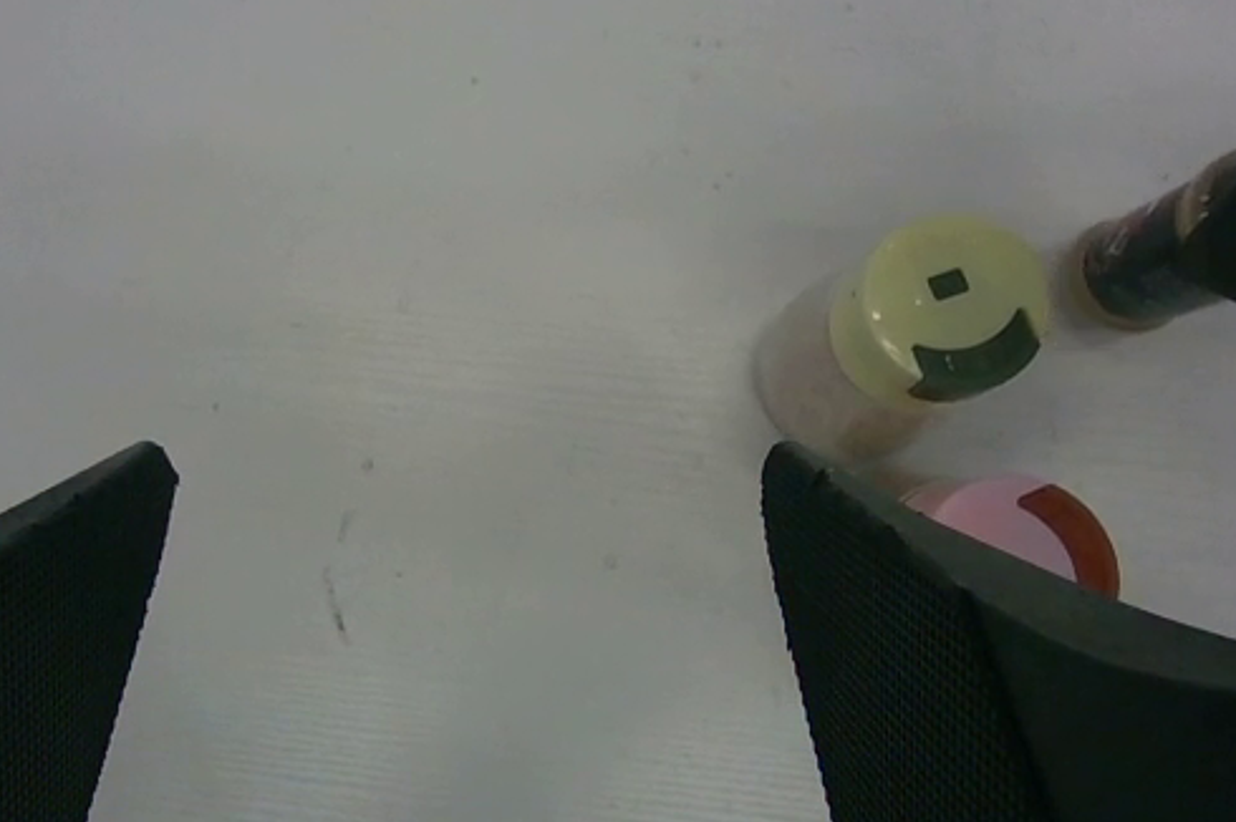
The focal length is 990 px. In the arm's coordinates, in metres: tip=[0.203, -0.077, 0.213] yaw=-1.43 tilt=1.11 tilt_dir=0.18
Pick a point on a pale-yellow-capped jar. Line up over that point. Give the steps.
Pale-yellow-capped jar: pixel (937, 316)
Where the gripper would land: (525, 580)
Offset right in the picture ≈ 0.110 m
Offset up in the picture ≈ 0.059 m
Picture right, in the arm's axes = (cos(yaw), sin(yaw)) = (cos(-1.43), sin(-1.43)) = (0.140, -0.990)
Picture up, in the arm's axes = (-sin(yaw), cos(yaw)) = (0.990, 0.140)
Move = offset right × picture right + offset up × picture up = 0.110 × (0.140, -0.990) + 0.059 × (0.990, 0.140) = (0.074, -0.101) m
Goal = tip + move = (0.203, -0.077) + (0.074, -0.101) = (0.277, -0.178) m
Distance to move = √(0.074² + (-0.101)²) = 0.125 m
Lined up before the move (within 0.02 m)? 0.125 ≥ 0.02, so no
